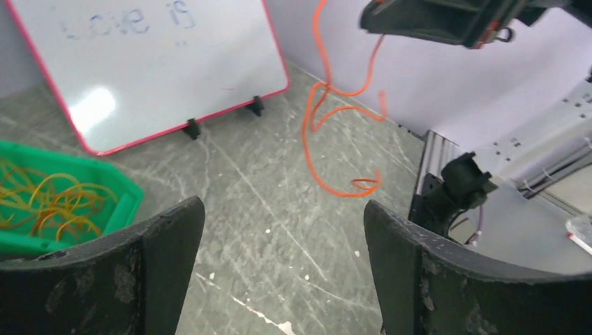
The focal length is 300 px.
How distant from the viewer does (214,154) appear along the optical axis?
553mm

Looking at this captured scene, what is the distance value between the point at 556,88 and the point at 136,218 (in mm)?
879

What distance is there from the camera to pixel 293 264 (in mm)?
469

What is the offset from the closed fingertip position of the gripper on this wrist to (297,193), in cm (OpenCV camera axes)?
(1.1, 2.8, 41.0)

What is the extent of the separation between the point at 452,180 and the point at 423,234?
20.49 inches

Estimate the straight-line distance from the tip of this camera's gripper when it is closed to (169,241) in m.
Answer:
0.057

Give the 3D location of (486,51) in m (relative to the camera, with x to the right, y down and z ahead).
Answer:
(0.433, -0.265, 0.674)

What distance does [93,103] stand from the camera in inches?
17.97

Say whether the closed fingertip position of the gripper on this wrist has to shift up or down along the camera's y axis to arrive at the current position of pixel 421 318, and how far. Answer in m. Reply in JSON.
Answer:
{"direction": "down", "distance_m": 0.024}

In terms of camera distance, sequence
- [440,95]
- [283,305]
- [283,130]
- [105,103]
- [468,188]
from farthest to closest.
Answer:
1. [440,95]
2. [283,130]
3. [468,188]
4. [105,103]
5. [283,305]

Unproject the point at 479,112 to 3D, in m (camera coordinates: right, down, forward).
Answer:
(0.469, -0.146, 0.759)

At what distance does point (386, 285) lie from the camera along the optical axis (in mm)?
114

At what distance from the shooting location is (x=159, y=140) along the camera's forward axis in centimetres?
53.2

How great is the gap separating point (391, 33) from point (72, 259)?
208 millimetres

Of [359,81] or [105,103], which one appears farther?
[359,81]

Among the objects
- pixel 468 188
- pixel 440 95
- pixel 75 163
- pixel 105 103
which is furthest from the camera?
pixel 440 95

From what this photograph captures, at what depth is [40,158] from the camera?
369 mm

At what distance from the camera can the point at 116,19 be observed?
47.2 cm

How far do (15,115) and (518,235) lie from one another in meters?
1.009

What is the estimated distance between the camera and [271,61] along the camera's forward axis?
65.0 centimetres

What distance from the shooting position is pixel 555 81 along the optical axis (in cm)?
65.4

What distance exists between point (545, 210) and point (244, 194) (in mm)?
796

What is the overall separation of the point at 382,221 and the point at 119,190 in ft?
1.320

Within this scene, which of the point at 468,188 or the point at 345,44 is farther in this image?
the point at 345,44

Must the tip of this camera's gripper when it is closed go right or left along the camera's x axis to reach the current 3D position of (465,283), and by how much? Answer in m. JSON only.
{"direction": "right", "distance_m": 0.041}

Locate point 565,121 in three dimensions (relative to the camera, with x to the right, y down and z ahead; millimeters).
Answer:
(408, -72, 450)

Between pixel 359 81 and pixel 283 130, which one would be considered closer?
pixel 283 130
